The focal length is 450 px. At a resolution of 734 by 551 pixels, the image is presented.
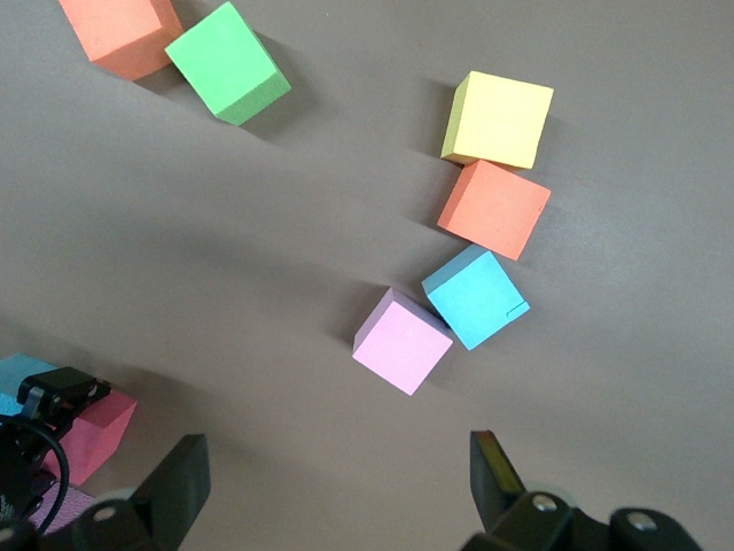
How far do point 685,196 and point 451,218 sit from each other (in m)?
0.228

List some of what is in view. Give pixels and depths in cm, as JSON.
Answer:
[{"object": "light blue cube", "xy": [475, 296], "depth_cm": 35.7}, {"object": "pink cube", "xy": [401, 341], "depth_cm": 36.2}, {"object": "orange cube", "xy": [496, 210], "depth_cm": 34.3}, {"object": "yellow cube", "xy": [498, 119], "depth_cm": 33.0}]

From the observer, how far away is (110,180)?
0.404 metres

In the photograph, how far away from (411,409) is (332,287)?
5.66 inches

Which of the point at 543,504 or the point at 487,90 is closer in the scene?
the point at 543,504

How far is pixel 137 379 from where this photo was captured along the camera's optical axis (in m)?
0.439

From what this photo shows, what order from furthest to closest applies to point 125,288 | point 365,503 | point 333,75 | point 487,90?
point 365,503 → point 125,288 → point 333,75 → point 487,90

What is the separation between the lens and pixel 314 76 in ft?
1.265

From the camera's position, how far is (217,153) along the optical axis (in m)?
0.398

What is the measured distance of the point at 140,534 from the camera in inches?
3.62

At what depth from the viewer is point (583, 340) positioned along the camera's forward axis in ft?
1.383

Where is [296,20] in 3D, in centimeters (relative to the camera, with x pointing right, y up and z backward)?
(-6.3, 22.1, -37.8)

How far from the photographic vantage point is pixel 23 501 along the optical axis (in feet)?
1.019

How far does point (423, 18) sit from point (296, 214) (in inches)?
7.88

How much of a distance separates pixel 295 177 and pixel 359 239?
0.264 ft

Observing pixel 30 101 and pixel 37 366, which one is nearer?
pixel 30 101

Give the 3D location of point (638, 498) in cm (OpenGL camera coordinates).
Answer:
(27.5, -22.6, -45.0)

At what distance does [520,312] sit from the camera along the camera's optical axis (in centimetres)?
35.8
